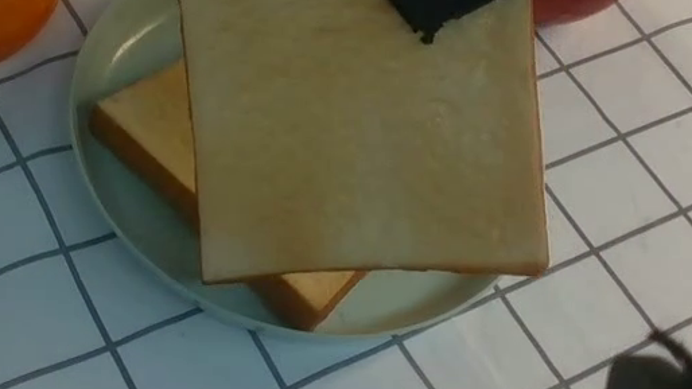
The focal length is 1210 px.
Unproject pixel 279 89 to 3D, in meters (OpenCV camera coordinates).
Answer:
(-0.021, -0.034, 0.388)

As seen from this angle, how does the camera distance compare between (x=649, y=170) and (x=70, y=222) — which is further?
(x=649, y=170)

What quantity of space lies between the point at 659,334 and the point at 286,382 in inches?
5.81

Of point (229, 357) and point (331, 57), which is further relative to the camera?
point (229, 357)

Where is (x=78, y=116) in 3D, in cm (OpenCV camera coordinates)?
(-10.2, -3.0, 45.5)

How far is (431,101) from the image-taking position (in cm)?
38.8

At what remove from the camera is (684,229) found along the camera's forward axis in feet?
1.72

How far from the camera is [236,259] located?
0.39 metres

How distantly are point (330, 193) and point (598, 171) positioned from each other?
0.577ft

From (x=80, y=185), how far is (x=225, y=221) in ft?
0.28

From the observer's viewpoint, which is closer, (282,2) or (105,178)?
(282,2)

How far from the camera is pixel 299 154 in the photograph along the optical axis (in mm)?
390

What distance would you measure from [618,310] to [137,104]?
0.20 meters

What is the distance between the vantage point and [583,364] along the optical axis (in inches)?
18.43

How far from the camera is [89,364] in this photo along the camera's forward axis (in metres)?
0.41

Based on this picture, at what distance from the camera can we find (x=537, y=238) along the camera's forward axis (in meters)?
0.39

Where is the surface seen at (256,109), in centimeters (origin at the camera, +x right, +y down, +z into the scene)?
(-2.9, -2.7, 38.8)

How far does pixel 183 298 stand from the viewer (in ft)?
1.43

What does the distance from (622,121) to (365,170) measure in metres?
0.20

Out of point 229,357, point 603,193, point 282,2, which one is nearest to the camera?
point 282,2

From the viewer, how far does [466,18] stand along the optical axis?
0.39m

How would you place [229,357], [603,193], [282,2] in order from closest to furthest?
1. [282,2]
2. [229,357]
3. [603,193]

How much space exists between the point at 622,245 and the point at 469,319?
8.3cm
